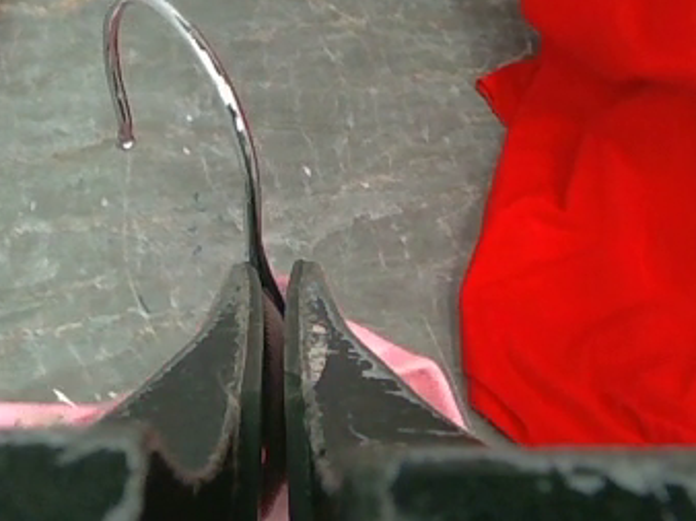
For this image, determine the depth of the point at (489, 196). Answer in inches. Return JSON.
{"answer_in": 18.6}
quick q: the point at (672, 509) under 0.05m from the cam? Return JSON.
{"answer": true}
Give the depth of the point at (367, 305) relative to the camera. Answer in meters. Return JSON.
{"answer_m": 0.443}
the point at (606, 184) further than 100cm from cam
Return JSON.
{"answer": false}
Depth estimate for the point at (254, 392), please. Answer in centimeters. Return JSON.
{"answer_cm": 9.9}
